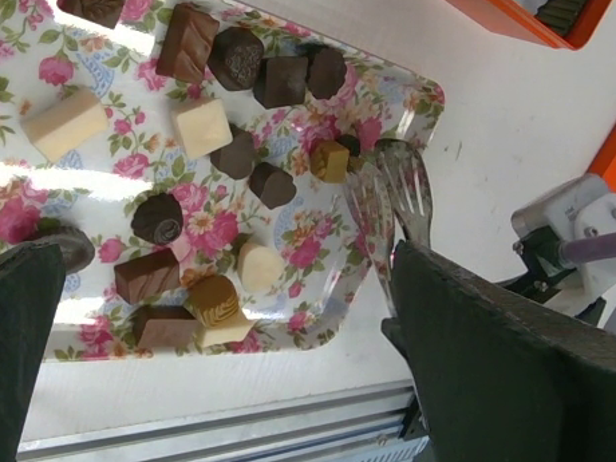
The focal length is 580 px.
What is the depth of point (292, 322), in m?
0.43
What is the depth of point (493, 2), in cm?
32.6
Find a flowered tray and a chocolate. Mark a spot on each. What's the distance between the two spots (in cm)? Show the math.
Flowered tray: at (51, 55), depth: about 26.6 cm
Chocolate: at (189, 35), depth: about 28.1 cm
Gap across the image: about 6.4 cm
Depth gap = 28.1 - 26.6 = 1.5 cm
Total distance = sqrt(gap across the image^2 + depth gap^2) = sqrt(6.4^2 + 1.5^2) = 6.6 cm
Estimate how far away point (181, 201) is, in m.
0.34
